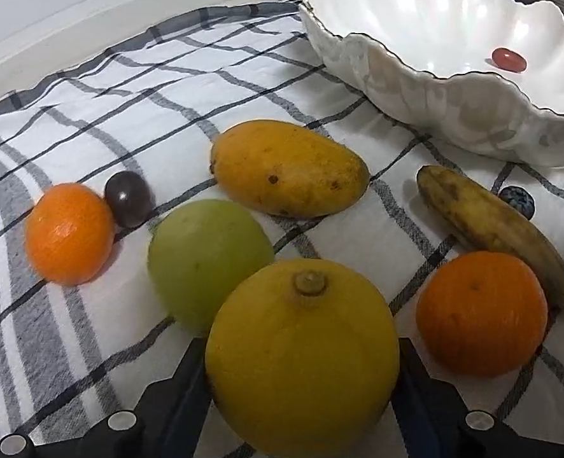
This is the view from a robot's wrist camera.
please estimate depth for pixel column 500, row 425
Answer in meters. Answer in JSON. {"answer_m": 0.065}
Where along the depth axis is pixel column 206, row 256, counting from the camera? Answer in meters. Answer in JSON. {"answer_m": 0.128}
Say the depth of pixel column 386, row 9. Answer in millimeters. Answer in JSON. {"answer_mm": 312}
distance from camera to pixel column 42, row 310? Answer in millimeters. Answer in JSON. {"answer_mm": 160}
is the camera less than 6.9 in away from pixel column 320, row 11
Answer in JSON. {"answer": false}
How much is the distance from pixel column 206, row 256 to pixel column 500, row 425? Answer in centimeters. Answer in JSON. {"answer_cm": 10.0}
